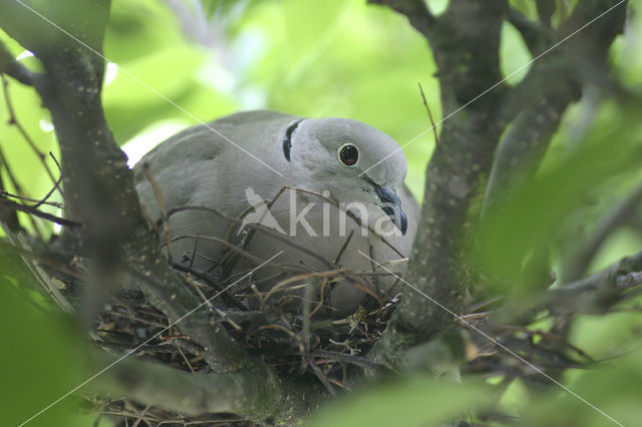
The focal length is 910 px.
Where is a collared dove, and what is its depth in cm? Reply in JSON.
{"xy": [296, 214], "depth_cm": 53.9}
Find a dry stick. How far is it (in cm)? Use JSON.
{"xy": [257, 228], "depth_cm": 48.4}
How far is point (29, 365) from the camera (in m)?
0.27
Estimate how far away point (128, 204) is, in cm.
38.1
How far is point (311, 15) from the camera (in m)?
0.50
